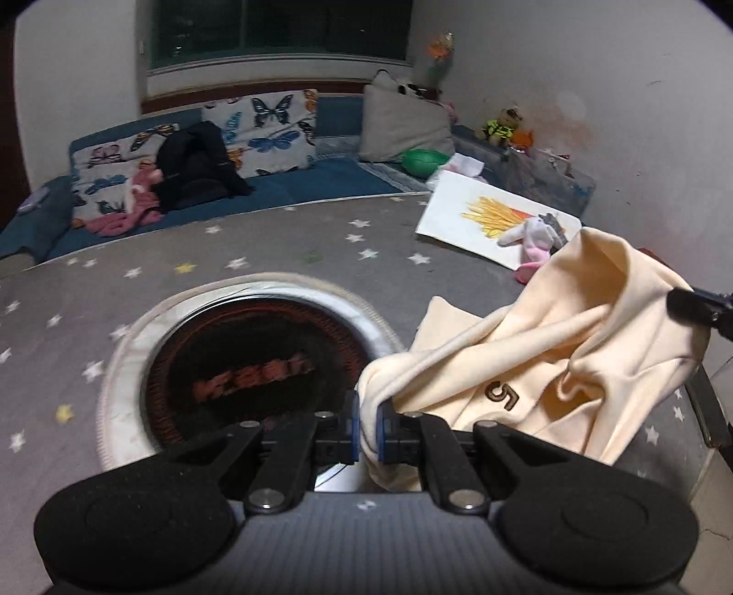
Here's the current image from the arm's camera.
Input: Need depth of the grey star-print desk at (x=255, y=256) from the camera. Report lengths in cm. Just the number.
Output: 43.8
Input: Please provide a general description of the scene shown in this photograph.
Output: A black gripper holds part of a cream garment above a grey surface patterned with stars, on which a round black and white object also rests. Behind it is a blue sofa with cushions, several of them printed with butterflies, beneath a dark window. Toys and a container are visible near the wall on the right.
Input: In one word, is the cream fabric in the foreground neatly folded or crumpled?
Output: Crumpled
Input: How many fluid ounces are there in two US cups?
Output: 16 US fluid ounces
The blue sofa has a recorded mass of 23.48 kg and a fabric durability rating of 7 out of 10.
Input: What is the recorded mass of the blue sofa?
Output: 23.48 kg
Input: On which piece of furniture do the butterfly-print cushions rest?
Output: The butterfly-print cushions rest on the blue sofa.
